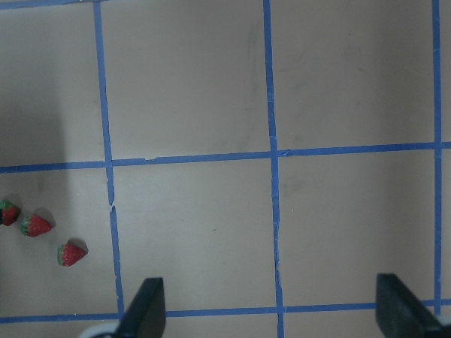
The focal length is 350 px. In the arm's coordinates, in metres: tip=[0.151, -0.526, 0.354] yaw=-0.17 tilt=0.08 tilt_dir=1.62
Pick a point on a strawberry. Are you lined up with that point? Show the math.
Strawberry: pixel (69, 255)
Going straight down, the gripper lands at: (257, 191)
Offset right in the picture ~ -0.275 m
Offset up in the picture ~ -0.085 m
Picture right, in the arm's axes = (cos(yaw), sin(yaw)) = (cos(-0.17), sin(-0.17)) = (0.986, -0.169)
Picture up, in the arm's axes = (-sin(yaw), cos(yaw)) = (0.169, 0.986)
Move = offset right * picture right + offset up * picture up = -0.275 * (0.986, -0.169) + (-0.085) * (0.169, 0.986) = (-0.286, -0.037) m
Goal = tip + move = (0.151, -0.526) + (-0.286, -0.037) = (-0.135, -0.563) m
Length of the move = sqrt((-0.286)**2 + (-0.037)**2) = 0.288 m
Lined up (within 0.02 m)? 0.288 >= 0.02, so no
